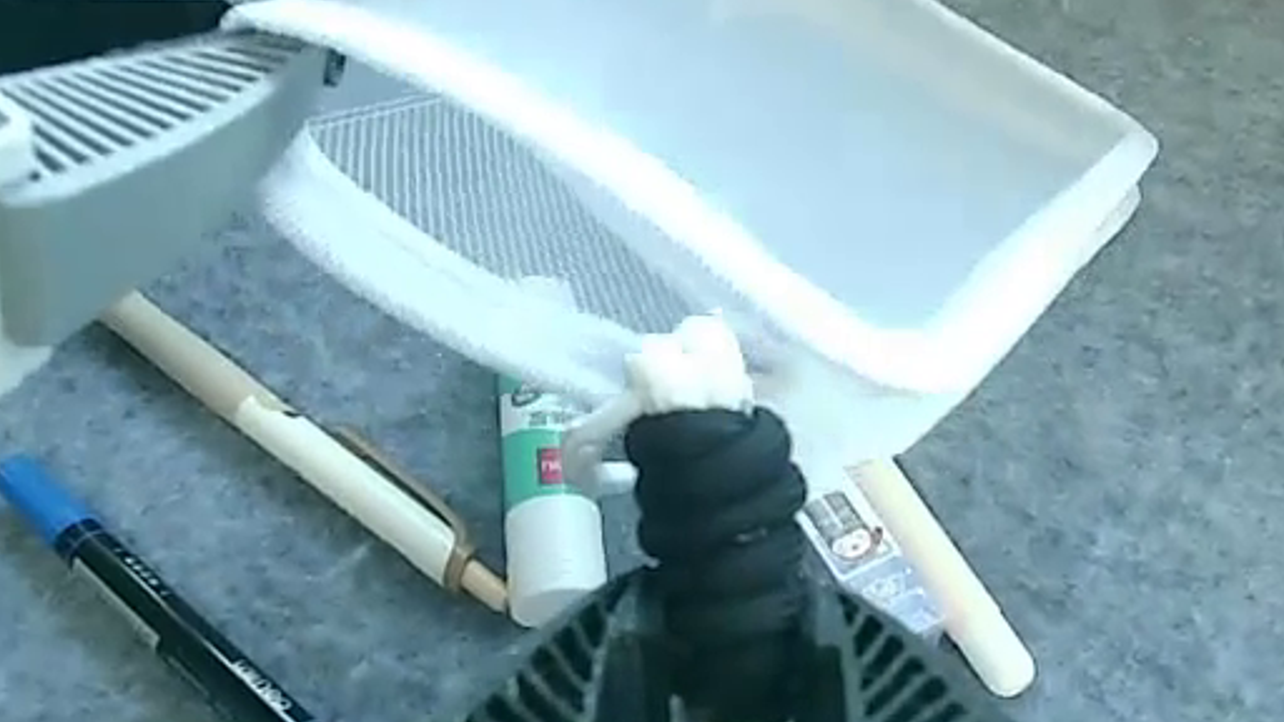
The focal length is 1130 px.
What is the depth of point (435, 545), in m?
0.23
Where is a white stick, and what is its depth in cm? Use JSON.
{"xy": [944, 590], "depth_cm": 23.6}
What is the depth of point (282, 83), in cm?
16.0
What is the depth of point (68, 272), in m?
0.12
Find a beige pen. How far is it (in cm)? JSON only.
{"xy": [289, 449], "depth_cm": 24.5}
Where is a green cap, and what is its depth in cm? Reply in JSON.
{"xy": [542, 507], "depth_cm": 23.1}
